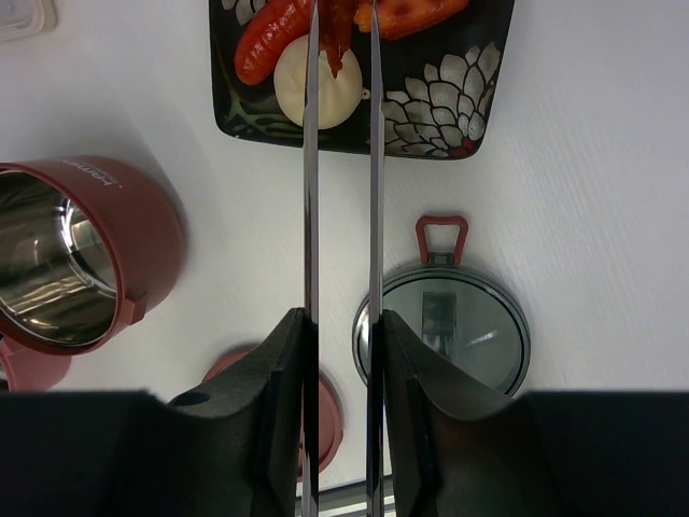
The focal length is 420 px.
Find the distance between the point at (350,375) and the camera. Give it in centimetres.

38.2 centimetres

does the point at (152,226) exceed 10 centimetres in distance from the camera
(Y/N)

Y

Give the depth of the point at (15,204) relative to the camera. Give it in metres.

0.307 metres

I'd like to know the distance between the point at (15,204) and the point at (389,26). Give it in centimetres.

29.4 centimetres

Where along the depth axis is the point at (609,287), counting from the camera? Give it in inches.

12.1 inches

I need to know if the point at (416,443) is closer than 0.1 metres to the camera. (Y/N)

Y

